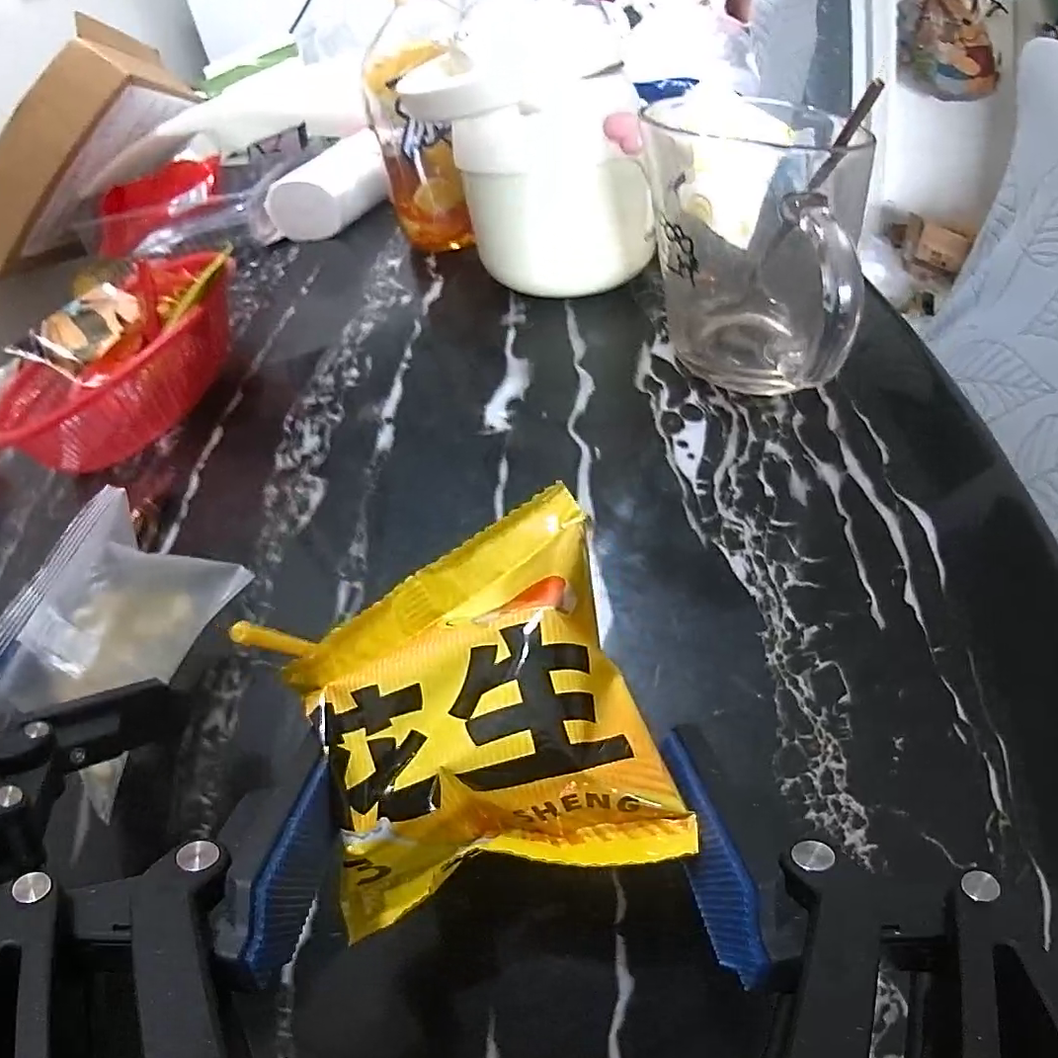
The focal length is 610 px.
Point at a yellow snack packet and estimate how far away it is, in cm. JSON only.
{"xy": [471, 712], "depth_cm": 10.2}
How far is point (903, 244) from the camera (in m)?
1.401
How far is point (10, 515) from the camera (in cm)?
29.6
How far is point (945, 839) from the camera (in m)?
0.119
